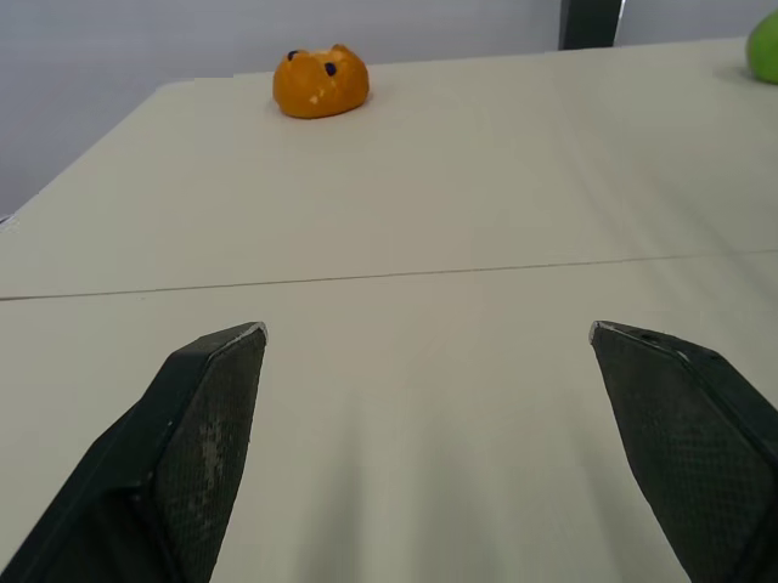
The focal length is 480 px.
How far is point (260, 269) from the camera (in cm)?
24.4
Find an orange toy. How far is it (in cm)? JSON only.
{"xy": [321, 83], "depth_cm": 39.8}
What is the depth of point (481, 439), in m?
0.158
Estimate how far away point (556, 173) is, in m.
0.305
